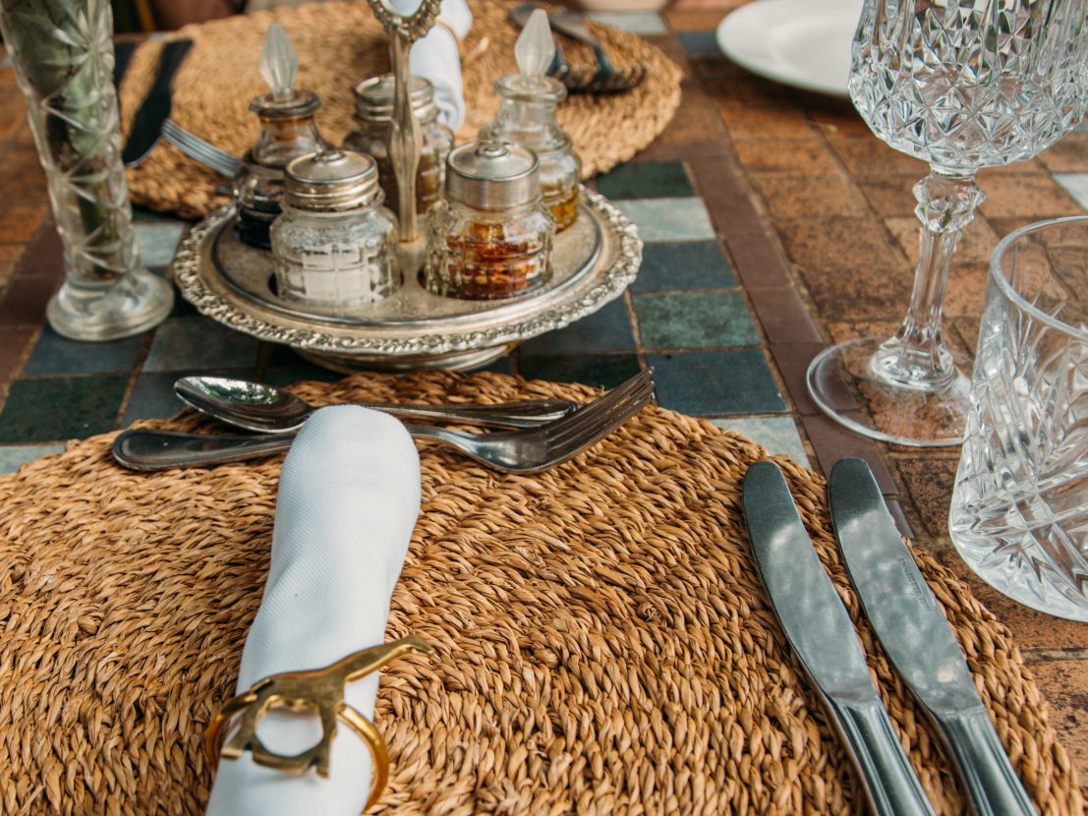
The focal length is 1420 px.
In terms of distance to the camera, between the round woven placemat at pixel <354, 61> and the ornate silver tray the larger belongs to the round woven placemat.
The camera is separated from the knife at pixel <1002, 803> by 351 mm.
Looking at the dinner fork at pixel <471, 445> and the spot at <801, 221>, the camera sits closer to the dinner fork at pixel <471, 445>.
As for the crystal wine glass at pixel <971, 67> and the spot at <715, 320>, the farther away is the spot at <715, 320>.
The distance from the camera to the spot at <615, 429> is 496 mm.
